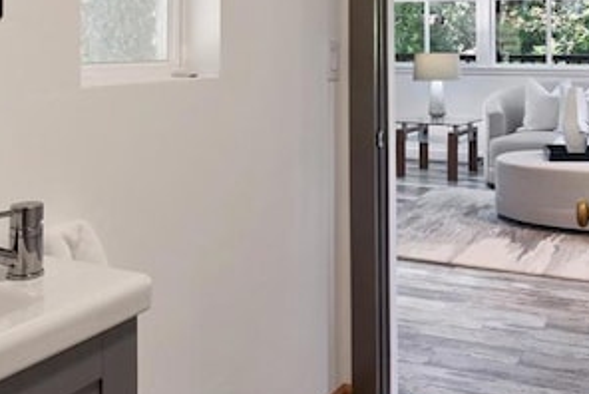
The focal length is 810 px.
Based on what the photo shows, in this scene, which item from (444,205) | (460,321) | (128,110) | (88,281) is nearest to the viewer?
(88,281)

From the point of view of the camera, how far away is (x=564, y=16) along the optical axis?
821cm

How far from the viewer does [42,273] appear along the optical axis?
132cm

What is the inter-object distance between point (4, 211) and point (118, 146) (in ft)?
1.15

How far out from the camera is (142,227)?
1.84 metres

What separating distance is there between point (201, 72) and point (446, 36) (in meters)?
7.27

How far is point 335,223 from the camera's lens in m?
2.74

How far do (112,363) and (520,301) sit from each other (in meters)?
3.08

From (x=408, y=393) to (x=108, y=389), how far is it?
1.93 meters

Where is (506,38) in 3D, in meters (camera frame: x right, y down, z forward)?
(2.31, -1.73, 8.59)

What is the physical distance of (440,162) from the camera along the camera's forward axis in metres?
8.78

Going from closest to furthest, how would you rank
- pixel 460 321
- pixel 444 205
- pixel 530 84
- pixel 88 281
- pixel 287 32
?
pixel 88 281
pixel 287 32
pixel 460 321
pixel 444 205
pixel 530 84

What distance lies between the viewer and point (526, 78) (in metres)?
8.46

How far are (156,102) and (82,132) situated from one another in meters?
0.24

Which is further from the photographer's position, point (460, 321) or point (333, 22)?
point (460, 321)

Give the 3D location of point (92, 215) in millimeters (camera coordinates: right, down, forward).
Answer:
(-403, 37, 1704)

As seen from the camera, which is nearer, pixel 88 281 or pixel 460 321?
pixel 88 281

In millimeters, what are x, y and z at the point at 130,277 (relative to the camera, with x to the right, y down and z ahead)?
(-246, 122, 1276)

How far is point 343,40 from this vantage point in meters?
2.66

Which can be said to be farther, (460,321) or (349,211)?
(460,321)

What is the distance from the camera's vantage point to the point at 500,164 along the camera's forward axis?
231 inches

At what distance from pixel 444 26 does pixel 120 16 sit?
7.47 metres

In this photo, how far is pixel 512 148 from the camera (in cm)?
691
